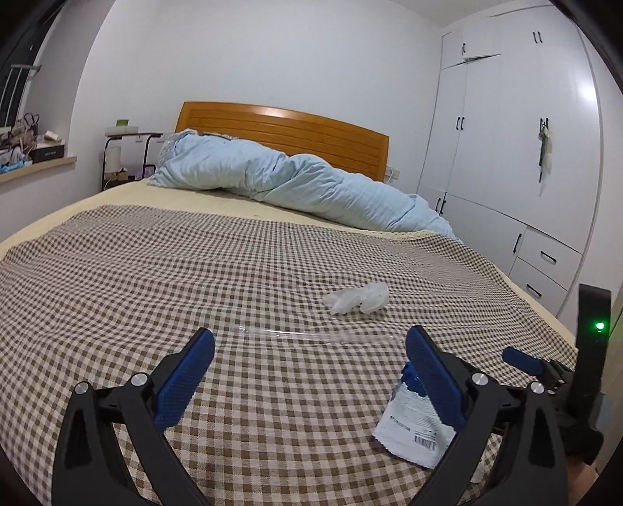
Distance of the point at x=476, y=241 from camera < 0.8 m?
No
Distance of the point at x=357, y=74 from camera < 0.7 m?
No
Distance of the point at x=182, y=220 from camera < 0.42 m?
No
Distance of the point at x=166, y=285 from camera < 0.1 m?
No
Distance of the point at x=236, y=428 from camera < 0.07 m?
No
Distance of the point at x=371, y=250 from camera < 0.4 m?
No
